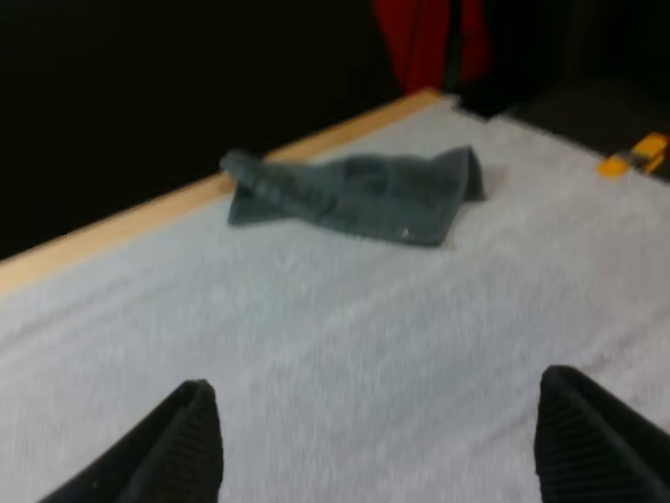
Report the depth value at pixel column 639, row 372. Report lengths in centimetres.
about 50.4 cm
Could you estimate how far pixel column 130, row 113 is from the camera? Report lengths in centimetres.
about 97.2 cm
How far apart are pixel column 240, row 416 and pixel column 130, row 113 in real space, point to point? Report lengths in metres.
about 0.636 m
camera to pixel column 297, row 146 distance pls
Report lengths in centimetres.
about 84.5 cm
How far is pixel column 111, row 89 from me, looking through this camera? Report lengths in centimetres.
about 95.4 cm
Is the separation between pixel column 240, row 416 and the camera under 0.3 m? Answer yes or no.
no
